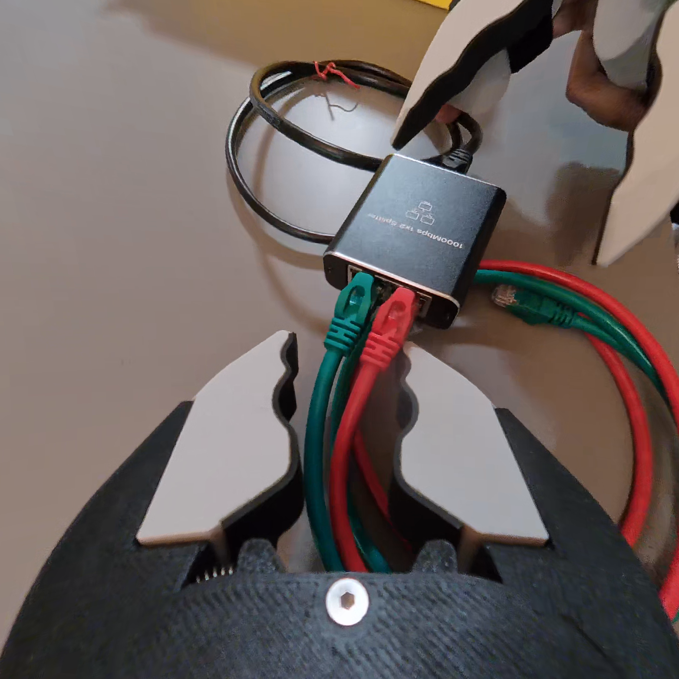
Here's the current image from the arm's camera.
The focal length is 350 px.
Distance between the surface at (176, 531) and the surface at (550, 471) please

7.5 cm

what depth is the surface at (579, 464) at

15.3 cm

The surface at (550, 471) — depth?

7.0 cm

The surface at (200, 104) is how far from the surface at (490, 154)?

18.9 cm

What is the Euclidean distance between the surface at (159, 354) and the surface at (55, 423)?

5.0 cm

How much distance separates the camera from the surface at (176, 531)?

6.2 cm

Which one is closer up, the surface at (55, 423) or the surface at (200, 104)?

the surface at (55, 423)

